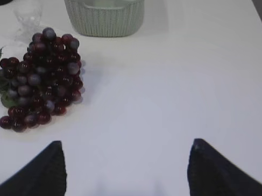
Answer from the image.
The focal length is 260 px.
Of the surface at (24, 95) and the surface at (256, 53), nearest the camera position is the surface at (24, 95).
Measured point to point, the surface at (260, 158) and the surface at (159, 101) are 16.8 centimetres apart.
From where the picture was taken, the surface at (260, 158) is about 38.2 centimetres away.
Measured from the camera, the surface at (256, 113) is 43.1 centimetres away.
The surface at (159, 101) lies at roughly 43.3 centimetres from the camera.
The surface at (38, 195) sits 8.6 centimetres from the camera.
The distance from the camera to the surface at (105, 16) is 47.2 centimetres.
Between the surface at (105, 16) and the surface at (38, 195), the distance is 42.5 centimetres.
